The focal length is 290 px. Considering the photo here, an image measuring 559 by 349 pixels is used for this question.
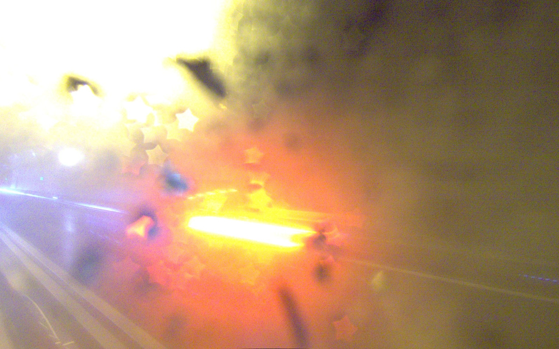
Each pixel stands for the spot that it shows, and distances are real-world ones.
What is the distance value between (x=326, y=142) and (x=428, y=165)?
94.6 inches

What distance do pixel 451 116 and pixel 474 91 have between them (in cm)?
53

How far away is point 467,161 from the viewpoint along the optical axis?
211 inches

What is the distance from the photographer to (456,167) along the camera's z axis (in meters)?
5.45

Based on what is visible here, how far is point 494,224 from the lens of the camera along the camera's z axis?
504 centimetres

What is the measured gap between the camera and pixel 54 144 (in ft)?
77.5

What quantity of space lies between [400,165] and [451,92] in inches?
63.9

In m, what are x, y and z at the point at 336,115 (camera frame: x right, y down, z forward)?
(1.49, -1.39, 7.06)

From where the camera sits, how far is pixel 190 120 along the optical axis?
435 inches

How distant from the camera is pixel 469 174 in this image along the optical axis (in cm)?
531

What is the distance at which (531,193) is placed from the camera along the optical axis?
197 inches

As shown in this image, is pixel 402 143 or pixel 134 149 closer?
pixel 402 143

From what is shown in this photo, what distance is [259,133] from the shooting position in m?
8.81

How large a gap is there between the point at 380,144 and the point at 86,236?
771 centimetres

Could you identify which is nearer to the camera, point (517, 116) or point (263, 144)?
point (517, 116)

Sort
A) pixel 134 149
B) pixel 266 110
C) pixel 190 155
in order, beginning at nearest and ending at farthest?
1. pixel 266 110
2. pixel 190 155
3. pixel 134 149

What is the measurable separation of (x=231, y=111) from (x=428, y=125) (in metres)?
5.89

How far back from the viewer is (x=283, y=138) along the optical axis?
26.9 ft

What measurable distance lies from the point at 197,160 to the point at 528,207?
956 centimetres

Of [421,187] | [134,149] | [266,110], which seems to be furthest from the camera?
[134,149]

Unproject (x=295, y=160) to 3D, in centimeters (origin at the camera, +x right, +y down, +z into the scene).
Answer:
(55, -34, 796)

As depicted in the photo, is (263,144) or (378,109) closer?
(378,109)

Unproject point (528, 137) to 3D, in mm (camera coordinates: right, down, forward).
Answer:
(4159, -575, 4773)
